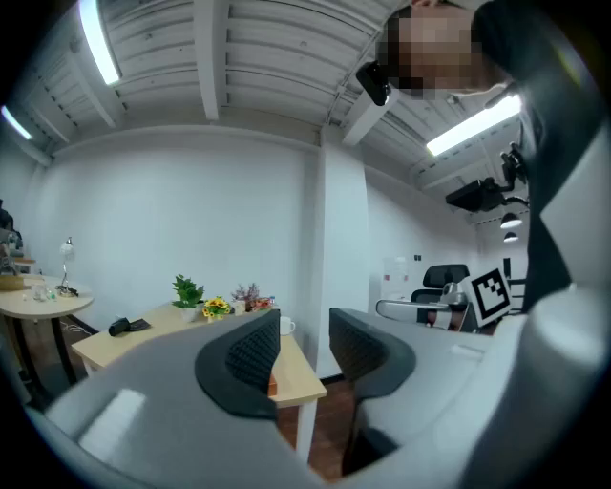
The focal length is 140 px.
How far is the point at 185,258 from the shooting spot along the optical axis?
118.1 centimetres

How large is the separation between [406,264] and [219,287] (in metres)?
2.012

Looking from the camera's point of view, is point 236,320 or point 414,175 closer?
point 236,320

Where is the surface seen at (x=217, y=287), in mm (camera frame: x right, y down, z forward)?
(-865, 430, 1244)

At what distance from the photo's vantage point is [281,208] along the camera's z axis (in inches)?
59.97

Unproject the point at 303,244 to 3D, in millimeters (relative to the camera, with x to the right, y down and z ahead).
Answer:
(-31, 11, 1554)

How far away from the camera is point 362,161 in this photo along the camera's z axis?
1666 mm

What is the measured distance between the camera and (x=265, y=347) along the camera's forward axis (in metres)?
0.095

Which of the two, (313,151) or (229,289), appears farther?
(313,151)

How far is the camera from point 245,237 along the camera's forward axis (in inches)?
54.41

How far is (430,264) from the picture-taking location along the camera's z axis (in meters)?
2.289

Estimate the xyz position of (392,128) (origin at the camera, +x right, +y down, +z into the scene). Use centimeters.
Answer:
(122.0, -161.3, 152.5)

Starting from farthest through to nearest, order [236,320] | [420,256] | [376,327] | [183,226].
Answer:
1. [420,256]
2. [183,226]
3. [236,320]
4. [376,327]

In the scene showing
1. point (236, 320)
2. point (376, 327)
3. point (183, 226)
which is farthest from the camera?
point (183, 226)

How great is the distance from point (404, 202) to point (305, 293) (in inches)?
87.47

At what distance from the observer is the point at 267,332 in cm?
9.7

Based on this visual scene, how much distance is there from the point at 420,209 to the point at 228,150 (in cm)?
329.1

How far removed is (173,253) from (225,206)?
0.727 meters

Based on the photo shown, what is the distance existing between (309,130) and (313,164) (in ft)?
1.657

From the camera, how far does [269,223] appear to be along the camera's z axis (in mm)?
1469

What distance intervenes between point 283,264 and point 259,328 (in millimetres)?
1398

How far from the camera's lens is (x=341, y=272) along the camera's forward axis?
1.364 metres

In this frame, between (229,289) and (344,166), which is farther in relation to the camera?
(344,166)
